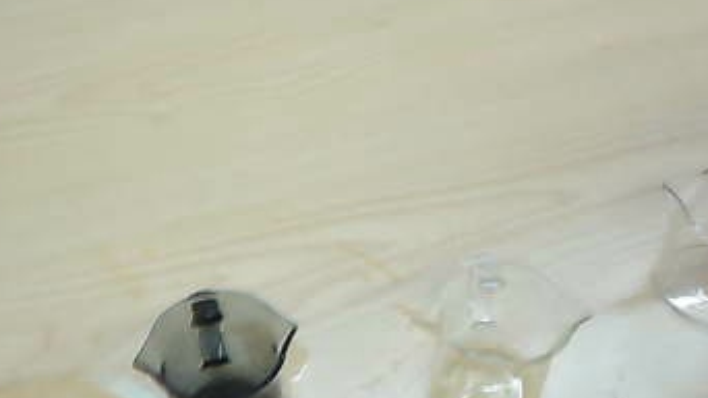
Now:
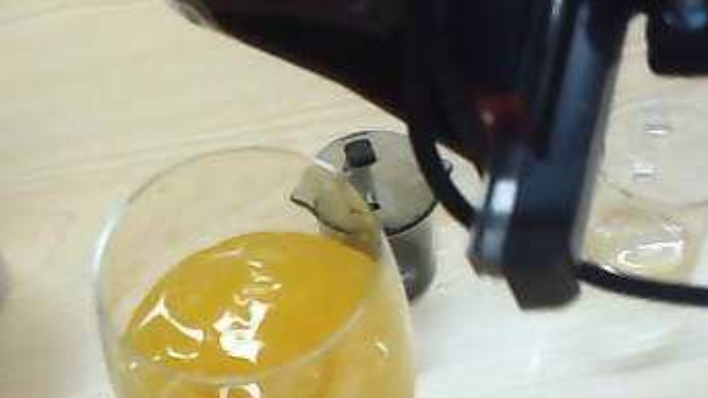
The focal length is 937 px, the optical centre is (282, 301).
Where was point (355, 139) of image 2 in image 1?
[201, 299]
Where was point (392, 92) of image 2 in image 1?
moved
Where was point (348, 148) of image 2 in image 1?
[195, 307]
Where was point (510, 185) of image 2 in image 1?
moved
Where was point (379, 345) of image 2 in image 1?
out of view
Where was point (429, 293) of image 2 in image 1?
out of view
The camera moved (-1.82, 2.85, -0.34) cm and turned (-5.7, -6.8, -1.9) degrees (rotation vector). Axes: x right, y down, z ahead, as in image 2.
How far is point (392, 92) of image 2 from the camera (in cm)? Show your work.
Same point in image 1: it moved, so can't triangulate
Depth by eye ≈ 18.7 cm
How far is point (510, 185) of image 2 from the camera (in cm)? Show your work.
Same point in image 1: it moved, so can't triangulate
Depth by eye ≈ 15.6 cm
